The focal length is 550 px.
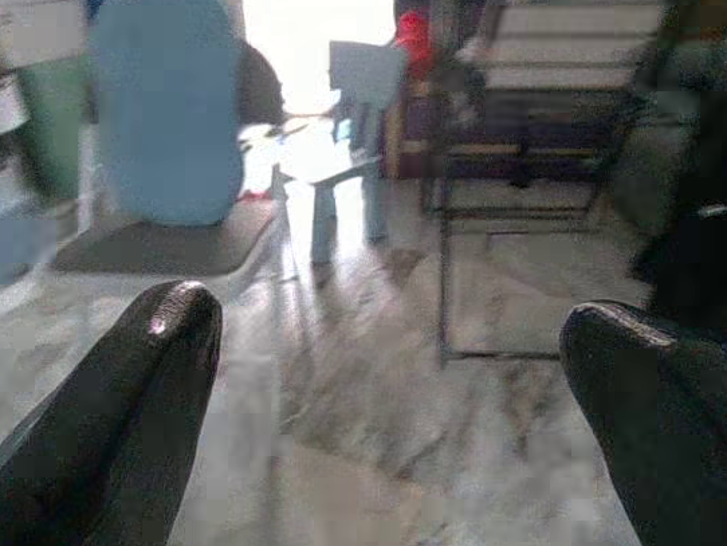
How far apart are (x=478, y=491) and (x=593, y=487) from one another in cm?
20.9

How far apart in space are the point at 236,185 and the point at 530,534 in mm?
811

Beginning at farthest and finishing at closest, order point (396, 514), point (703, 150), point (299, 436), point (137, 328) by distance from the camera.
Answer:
1. point (299, 436)
2. point (396, 514)
3. point (703, 150)
4. point (137, 328)

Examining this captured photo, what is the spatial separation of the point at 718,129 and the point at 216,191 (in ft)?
2.682

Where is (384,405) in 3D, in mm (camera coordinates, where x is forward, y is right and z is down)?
(1173, 45, 286)

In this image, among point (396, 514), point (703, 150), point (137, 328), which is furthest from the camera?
point (396, 514)

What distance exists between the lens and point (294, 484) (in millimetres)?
1000

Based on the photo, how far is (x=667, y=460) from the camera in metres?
0.073

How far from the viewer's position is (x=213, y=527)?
0.925 meters

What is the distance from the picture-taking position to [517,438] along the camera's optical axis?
108.4 centimetres

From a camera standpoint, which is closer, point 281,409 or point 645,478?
point 645,478

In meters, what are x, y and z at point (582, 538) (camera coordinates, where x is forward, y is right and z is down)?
(0.902, 0.367, 0.445)

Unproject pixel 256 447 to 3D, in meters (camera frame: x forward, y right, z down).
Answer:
(1.076, -0.212, 0.346)

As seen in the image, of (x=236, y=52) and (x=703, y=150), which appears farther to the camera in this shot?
(x=236, y=52)

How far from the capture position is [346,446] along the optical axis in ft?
3.545

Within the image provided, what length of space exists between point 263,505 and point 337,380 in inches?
13.68

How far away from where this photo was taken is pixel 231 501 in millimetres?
970

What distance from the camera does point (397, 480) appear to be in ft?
3.304

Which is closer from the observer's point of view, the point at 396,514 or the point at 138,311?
the point at 138,311

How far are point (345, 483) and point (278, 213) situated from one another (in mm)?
522

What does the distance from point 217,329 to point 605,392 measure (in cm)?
6.9

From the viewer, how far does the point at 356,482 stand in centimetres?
100.6

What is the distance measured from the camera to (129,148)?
100.9cm
